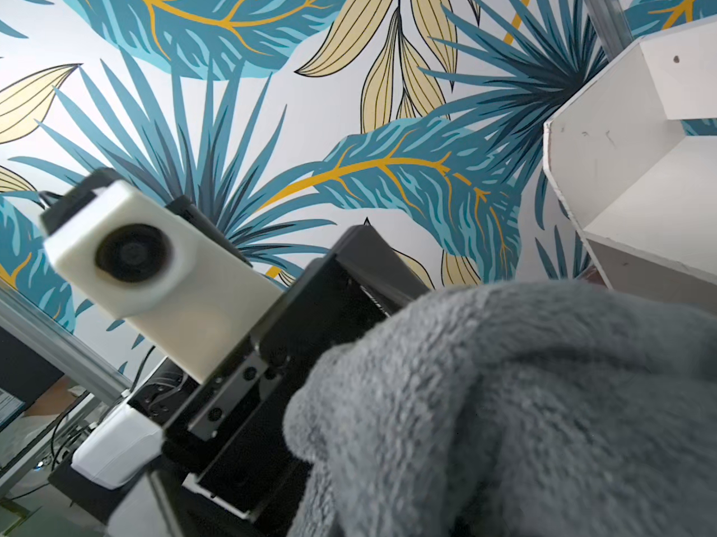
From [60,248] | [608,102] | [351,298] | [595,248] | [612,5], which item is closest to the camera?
[60,248]

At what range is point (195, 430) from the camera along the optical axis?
15.9 centimetres

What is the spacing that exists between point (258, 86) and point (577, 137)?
1.445 feet

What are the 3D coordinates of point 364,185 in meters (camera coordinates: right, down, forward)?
(0.014, -0.130, 0.628)

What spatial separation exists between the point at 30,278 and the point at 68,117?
0.747 feet

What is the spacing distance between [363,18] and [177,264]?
54.6 centimetres

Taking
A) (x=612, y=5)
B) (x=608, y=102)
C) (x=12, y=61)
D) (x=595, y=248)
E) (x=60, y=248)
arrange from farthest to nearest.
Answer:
(x=612, y=5), (x=12, y=61), (x=595, y=248), (x=608, y=102), (x=60, y=248)

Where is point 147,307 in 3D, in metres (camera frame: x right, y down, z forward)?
(-0.071, 0.012, 0.139)

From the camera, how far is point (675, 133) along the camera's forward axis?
359 mm

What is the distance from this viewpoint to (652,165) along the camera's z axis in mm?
365

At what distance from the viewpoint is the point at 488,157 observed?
64.2cm

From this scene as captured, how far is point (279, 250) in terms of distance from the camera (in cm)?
64.0

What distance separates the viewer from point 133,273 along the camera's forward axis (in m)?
0.136

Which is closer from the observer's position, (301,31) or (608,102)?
(608,102)

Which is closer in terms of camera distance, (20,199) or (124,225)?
(124,225)

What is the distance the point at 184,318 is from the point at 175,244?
3.3cm

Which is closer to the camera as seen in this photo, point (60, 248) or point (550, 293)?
point (550, 293)

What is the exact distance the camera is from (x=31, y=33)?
1.691ft

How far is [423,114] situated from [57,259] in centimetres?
57.5

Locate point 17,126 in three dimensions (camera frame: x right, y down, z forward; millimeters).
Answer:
(-440, -174, 545)

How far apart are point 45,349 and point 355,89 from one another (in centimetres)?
59.2

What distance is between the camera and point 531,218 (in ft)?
2.250

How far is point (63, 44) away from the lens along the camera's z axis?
0.523m
